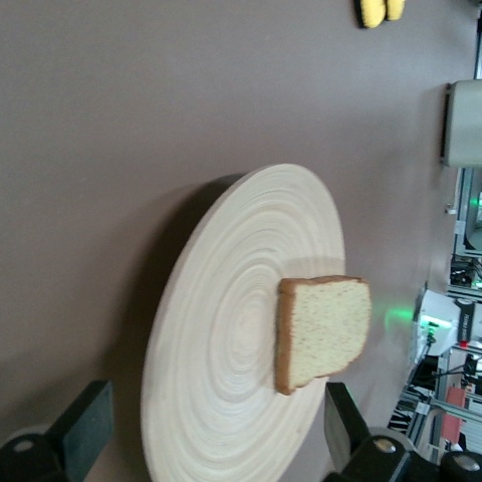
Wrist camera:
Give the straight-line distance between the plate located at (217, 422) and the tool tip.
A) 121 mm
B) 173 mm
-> B
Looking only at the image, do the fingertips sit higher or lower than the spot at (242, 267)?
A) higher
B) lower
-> B
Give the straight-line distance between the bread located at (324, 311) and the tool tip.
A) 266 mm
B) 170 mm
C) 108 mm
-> A
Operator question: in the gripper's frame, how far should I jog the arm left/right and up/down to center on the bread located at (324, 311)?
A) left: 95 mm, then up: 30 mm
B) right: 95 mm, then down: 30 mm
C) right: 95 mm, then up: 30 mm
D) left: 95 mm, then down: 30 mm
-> B
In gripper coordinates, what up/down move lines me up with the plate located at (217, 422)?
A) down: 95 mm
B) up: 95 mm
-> A
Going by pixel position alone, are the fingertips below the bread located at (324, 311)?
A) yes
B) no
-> A
